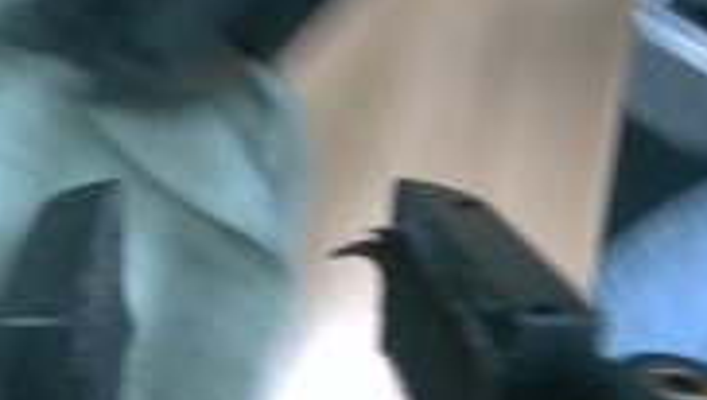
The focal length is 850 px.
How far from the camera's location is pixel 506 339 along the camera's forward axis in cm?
7.4

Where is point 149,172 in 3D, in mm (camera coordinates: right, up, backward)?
(-34, 5, -137)

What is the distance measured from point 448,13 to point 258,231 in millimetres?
90

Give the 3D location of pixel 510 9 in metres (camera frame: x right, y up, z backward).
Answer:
(0.036, 0.045, -0.218)

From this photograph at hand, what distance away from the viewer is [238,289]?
0.448 ft

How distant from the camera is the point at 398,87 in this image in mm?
192

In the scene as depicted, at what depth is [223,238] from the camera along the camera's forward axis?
13.8 centimetres

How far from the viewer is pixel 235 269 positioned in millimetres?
138

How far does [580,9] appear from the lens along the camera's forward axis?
228 millimetres

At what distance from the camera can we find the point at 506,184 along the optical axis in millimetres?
193

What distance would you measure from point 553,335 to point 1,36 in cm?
11.1

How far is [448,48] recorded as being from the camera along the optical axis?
204 millimetres

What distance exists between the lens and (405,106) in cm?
19.1

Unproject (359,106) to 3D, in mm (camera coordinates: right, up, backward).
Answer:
(0, 20, -185)

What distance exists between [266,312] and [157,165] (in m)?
0.030
